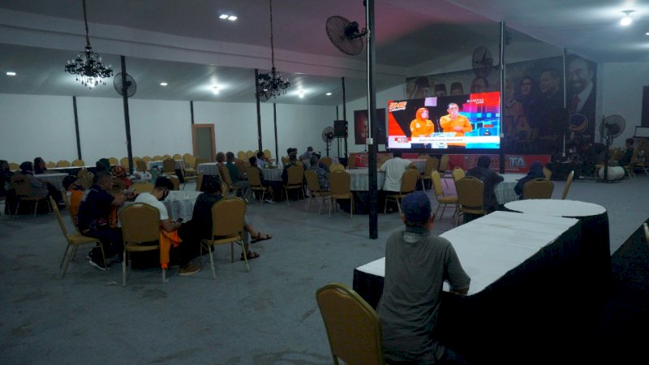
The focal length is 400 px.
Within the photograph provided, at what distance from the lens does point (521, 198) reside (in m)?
5.36

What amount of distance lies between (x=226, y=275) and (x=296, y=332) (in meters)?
1.58

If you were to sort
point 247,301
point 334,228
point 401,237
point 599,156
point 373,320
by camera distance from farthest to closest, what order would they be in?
point 599,156 > point 334,228 > point 247,301 > point 401,237 > point 373,320

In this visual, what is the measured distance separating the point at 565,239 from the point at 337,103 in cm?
1821

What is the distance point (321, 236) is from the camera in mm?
5758

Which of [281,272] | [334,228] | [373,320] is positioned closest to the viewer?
[373,320]

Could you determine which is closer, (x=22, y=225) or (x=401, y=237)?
(x=401, y=237)

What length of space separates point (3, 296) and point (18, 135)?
35.2 feet

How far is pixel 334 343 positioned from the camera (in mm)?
1695

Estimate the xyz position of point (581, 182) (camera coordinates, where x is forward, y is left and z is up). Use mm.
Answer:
(10820, -6957, -11)

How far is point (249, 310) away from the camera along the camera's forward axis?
3340mm

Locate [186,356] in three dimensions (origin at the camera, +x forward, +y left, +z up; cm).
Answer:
(265, 91, -116)

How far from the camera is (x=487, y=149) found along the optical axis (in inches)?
404

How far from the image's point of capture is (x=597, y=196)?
8398mm

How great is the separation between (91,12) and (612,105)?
51.1 feet

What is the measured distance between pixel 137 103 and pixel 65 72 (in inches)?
151

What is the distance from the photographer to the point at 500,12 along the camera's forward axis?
26.1 ft

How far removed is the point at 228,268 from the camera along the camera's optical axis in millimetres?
4512

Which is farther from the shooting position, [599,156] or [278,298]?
[599,156]

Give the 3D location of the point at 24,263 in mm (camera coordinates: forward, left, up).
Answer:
(4906, 3683, -992)

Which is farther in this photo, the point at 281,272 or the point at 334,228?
the point at 334,228

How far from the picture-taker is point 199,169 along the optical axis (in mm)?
12680

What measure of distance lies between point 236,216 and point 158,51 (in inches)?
299
